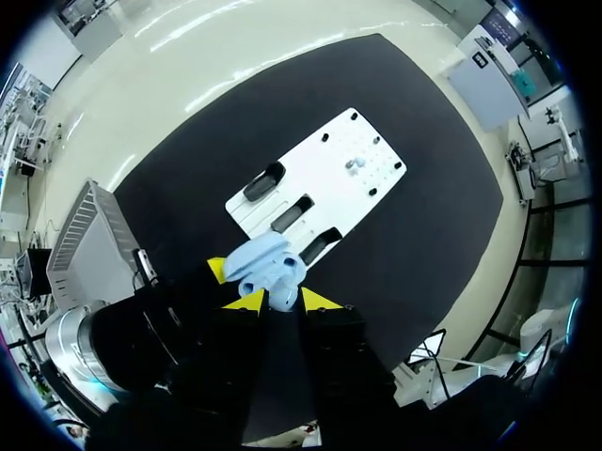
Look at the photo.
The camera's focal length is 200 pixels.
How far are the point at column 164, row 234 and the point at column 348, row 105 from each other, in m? 0.414m
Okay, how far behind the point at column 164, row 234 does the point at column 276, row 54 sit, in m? 0.049m
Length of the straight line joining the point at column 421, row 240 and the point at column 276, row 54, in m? 0.508m
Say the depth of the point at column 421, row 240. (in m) 0.320m
